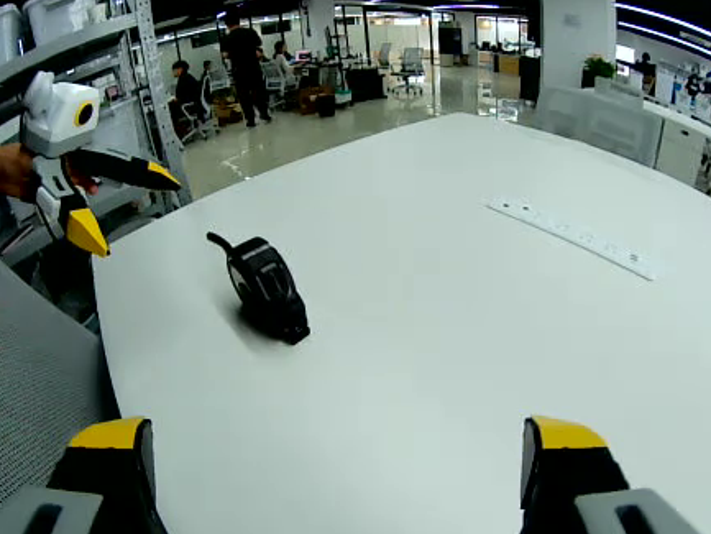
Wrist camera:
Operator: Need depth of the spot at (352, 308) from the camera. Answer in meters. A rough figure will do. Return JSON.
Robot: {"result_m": 0.37}
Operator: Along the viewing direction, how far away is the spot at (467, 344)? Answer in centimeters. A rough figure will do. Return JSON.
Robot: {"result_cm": 32}
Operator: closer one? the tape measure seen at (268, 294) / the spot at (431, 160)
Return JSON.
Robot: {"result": "tape measure seen at (268, 294)"}
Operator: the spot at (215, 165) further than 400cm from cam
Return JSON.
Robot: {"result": false}
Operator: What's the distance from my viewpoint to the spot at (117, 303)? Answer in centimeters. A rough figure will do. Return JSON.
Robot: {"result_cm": 40}
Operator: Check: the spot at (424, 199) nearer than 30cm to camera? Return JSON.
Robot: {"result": false}
